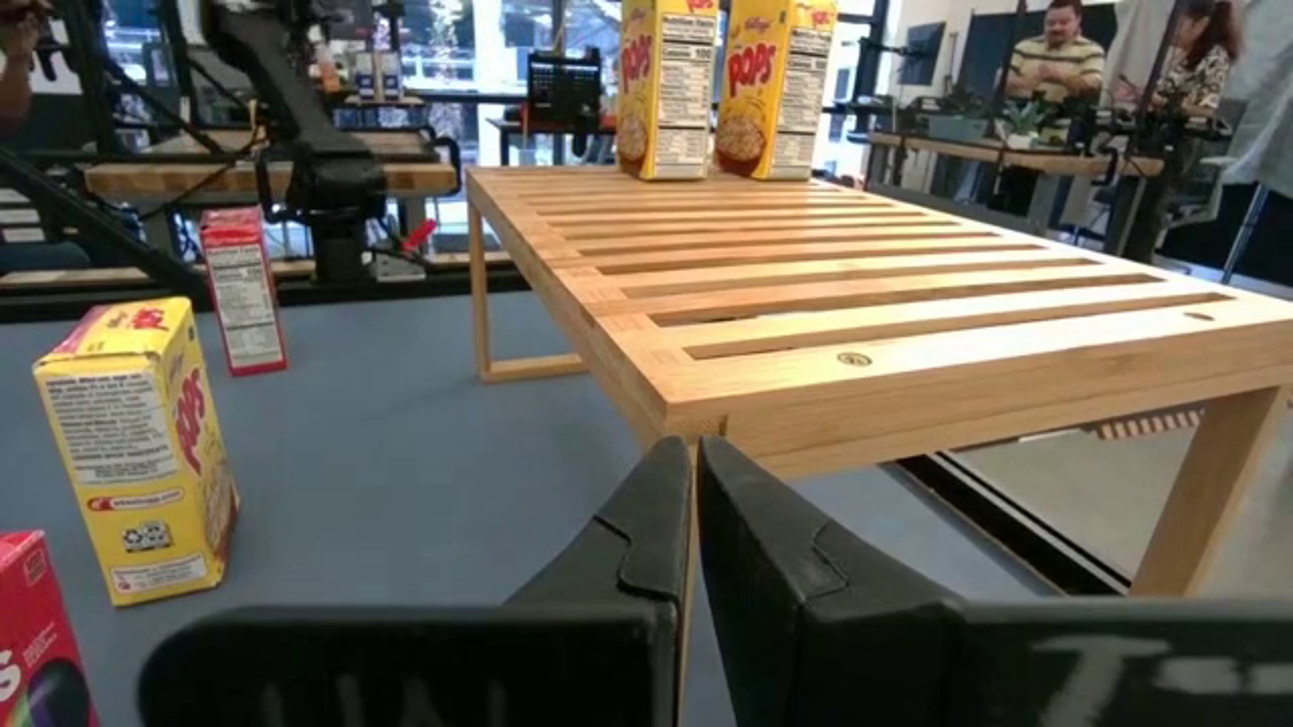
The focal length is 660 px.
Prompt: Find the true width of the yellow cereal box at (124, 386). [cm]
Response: 7.4

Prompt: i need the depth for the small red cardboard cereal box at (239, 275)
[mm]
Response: 508

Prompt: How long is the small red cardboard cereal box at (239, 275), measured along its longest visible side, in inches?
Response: 5.2

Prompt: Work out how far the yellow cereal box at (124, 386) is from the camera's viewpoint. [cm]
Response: 26.1

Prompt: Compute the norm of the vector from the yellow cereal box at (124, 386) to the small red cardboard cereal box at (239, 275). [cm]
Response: 28.0

